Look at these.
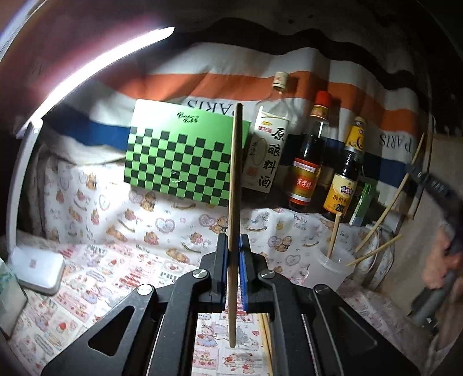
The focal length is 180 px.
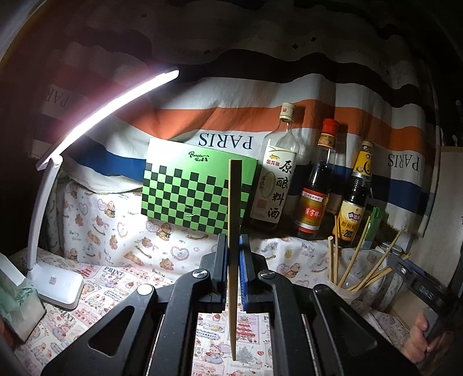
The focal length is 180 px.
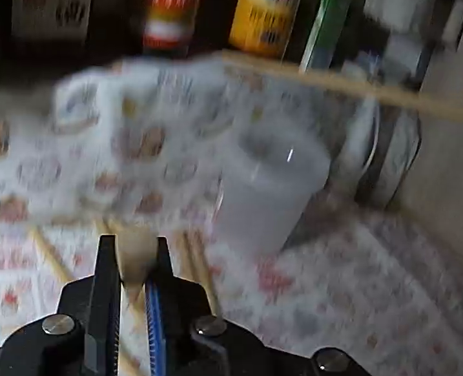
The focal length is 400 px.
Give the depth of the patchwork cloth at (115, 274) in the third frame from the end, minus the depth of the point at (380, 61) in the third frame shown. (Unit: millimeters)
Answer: -259 millimeters
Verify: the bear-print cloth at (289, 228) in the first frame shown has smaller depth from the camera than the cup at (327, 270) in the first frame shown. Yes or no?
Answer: No
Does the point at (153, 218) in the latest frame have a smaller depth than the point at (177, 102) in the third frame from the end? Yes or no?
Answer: No
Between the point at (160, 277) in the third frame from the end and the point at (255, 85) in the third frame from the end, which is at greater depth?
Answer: The point at (255, 85) in the third frame from the end
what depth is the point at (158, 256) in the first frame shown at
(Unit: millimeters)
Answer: Around 312 millimeters
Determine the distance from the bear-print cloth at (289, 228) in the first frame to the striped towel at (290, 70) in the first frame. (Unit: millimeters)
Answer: Around 328 millimeters
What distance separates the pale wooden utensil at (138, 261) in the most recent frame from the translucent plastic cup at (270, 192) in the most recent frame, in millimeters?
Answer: Around 222 millimeters
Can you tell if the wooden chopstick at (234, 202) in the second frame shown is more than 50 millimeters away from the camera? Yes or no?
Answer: Yes
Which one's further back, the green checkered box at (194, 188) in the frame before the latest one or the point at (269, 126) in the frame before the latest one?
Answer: The point at (269, 126) in the frame before the latest one
